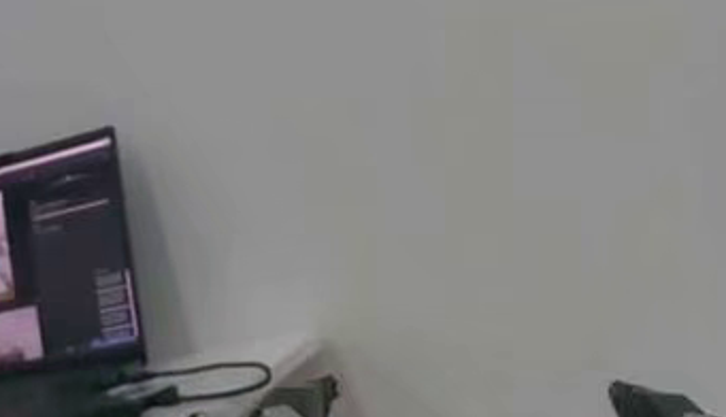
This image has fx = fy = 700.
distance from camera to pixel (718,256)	61.6 centimetres
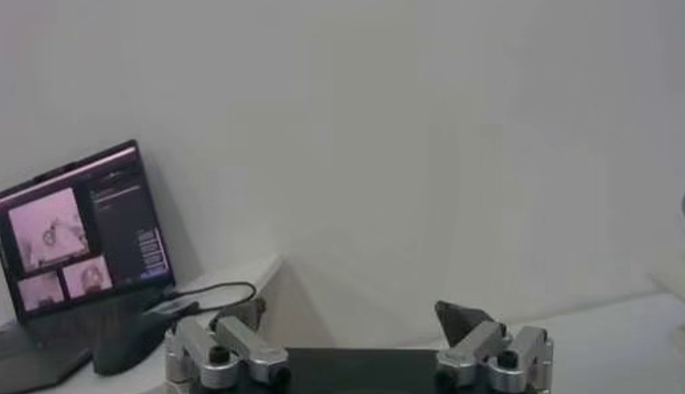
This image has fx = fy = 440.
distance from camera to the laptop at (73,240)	76.6 centimetres
